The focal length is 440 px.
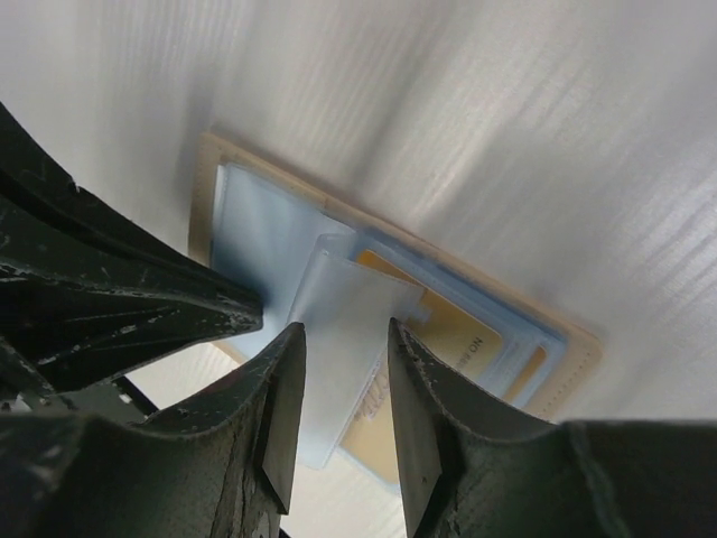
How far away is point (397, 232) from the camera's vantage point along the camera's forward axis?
15.2cm

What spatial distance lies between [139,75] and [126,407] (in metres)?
0.214

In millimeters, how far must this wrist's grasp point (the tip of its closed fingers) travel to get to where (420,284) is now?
30

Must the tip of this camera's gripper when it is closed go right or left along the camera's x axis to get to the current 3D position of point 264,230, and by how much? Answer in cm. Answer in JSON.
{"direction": "left", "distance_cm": 3.4}

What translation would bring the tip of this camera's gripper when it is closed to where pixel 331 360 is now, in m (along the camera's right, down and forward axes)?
(-0.007, 0.015, 0.027)

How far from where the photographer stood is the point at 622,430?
33mm

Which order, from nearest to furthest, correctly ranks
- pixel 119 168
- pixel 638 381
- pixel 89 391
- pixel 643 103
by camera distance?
pixel 643 103 < pixel 638 381 < pixel 119 168 < pixel 89 391

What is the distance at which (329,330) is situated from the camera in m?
0.171

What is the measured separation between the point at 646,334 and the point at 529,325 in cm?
3.2

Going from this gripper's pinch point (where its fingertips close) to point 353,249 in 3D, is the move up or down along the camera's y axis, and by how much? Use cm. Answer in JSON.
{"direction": "up", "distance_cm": 2.9}

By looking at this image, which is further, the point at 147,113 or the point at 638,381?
the point at 147,113

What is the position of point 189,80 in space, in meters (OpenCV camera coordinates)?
(-0.066, -0.076, 0.172)

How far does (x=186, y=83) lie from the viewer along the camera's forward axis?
0.173 meters

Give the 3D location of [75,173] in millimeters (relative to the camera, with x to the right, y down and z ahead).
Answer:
(-149, -52, 229)

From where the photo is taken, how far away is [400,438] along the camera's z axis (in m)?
0.113

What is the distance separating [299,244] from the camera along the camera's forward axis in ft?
0.564

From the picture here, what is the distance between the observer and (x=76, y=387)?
16.4cm

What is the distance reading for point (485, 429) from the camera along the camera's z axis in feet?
0.214

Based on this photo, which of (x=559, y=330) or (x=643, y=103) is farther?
(x=559, y=330)

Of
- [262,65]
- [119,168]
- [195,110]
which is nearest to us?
[262,65]

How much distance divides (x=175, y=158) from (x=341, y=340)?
0.107 m

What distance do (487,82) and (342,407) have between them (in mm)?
132

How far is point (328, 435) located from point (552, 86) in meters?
0.155

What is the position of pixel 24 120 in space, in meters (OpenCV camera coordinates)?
(-0.181, -0.082, 0.235)

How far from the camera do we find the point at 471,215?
0.137 metres

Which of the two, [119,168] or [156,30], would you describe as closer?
[156,30]

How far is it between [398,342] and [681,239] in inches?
3.11
